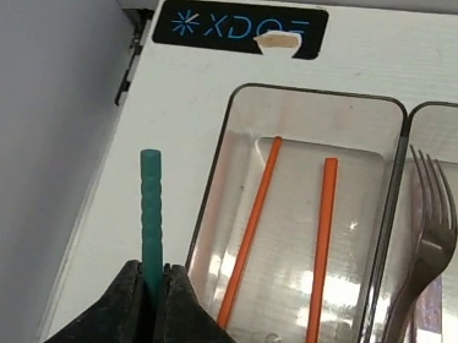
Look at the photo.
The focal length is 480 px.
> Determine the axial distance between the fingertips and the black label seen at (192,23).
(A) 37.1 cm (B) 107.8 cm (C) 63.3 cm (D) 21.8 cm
D
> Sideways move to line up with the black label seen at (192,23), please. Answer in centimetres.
Right: 1.6 cm
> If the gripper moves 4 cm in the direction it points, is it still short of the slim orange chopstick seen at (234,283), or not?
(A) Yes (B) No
A
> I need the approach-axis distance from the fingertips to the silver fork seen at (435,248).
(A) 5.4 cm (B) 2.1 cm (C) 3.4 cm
A
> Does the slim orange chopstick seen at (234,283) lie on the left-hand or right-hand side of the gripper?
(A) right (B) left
A
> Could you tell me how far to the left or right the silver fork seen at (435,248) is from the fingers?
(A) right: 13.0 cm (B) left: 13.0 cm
A
